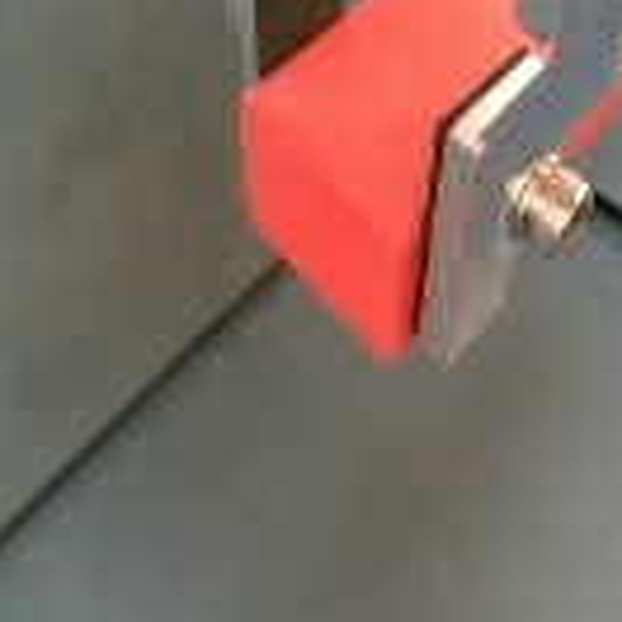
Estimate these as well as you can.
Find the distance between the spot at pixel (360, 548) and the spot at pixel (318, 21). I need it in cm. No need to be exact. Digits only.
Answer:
18
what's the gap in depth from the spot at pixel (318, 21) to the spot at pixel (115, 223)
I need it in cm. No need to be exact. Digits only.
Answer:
16
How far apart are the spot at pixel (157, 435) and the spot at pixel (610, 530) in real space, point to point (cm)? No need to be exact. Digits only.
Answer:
19
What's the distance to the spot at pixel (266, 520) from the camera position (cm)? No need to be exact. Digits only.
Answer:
29
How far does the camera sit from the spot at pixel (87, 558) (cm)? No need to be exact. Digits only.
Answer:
28
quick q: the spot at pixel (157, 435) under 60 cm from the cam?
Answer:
yes
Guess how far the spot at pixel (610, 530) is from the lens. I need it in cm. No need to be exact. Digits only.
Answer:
29
